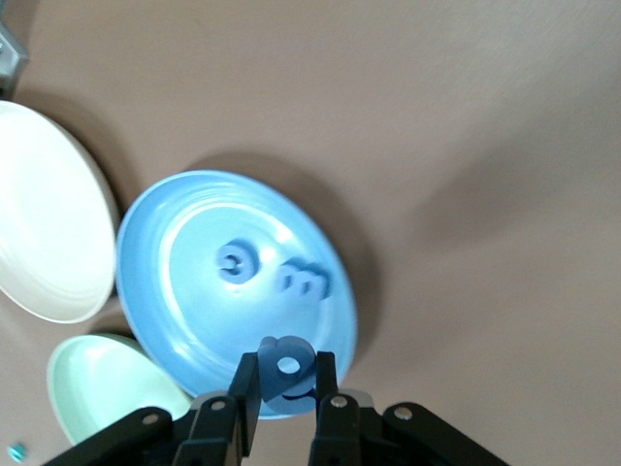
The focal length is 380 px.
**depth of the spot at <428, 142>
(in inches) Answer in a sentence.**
The camera sees the spot at <428, 142> at a depth of 8.4 in.

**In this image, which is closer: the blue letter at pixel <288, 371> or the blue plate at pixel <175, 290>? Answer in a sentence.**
Looking at the blue letter at pixel <288, 371> and the blue plate at pixel <175, 290>, the camera sits closer to the blue letter.

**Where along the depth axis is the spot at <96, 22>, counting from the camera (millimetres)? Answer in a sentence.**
The distance between the lens and the spot at <96, 22> is 265 mm.

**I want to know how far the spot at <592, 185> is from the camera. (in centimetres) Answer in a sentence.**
Looking through the camera, the spot at <592, 185> is about 19.2 cm away.

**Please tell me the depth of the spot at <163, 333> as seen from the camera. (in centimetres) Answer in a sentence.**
Looking through the camera, the spot at <163, 333> is about 31.7 cm away.

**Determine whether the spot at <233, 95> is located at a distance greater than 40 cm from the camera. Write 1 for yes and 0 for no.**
0

